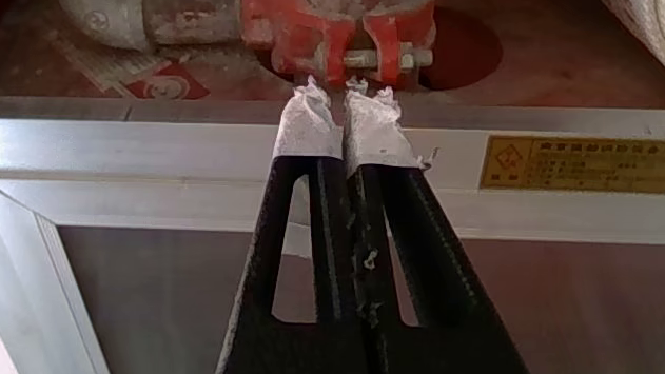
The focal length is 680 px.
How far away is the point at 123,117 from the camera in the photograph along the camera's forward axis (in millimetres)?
336

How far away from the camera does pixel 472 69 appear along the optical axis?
0.387 m

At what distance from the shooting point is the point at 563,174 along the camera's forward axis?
34.7 cm

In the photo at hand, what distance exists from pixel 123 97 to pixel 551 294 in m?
0.274

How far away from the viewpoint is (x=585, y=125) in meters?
0.334

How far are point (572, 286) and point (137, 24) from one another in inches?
11.47

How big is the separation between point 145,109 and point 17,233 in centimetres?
12.3

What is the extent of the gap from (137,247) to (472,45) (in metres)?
0.231

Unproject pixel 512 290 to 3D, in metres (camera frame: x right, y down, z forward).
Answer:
(0.104, 0.060, 0.412)

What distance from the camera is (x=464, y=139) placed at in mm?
335

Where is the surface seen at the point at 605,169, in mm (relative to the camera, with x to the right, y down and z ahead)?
(133, -9, 344)

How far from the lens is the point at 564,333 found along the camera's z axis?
0.440 meters

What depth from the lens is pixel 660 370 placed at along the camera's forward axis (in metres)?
0.465

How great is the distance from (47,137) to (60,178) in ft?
0.091

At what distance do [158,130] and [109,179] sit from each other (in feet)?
0.152

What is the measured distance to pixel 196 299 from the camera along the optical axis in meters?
0.429

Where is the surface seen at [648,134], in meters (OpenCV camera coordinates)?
(0.149, -0.026, 0.332)

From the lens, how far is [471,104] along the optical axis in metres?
0.342
